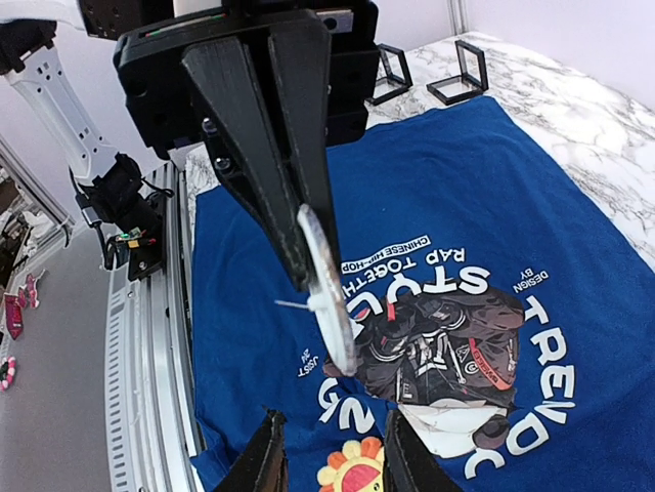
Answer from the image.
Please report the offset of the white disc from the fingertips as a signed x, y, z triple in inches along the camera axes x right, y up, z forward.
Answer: [-0.1, 1.6, -0.7]
